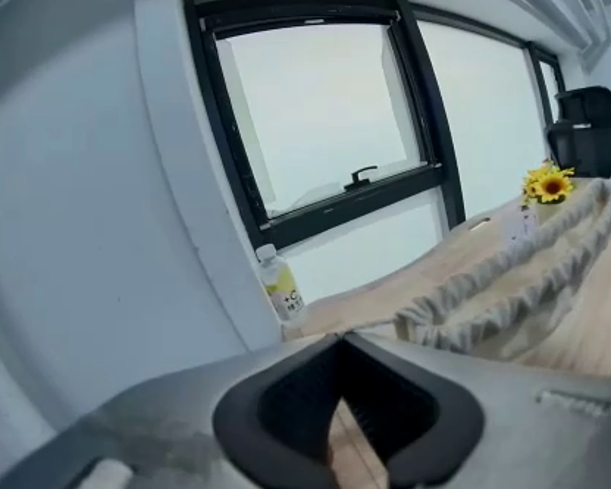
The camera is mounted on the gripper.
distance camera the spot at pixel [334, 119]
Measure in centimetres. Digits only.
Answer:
78.9
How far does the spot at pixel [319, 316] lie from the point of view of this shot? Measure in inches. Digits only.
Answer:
20.4
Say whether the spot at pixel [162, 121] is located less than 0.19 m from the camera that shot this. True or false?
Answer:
false
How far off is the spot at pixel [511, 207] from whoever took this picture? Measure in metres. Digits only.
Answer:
0.626
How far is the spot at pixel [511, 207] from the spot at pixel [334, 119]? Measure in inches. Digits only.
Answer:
31.0
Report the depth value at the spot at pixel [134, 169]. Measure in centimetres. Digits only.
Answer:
38.2
